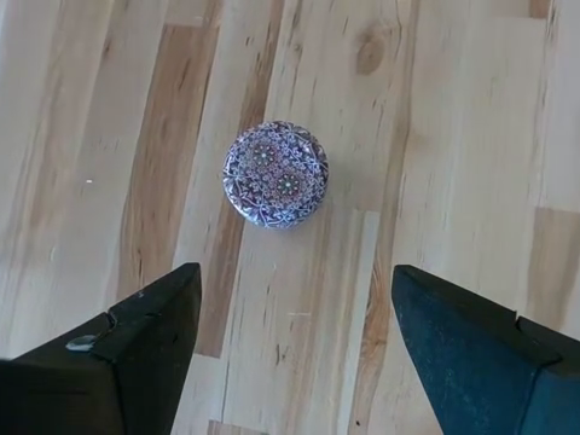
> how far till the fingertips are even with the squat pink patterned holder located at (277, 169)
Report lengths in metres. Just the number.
0.128
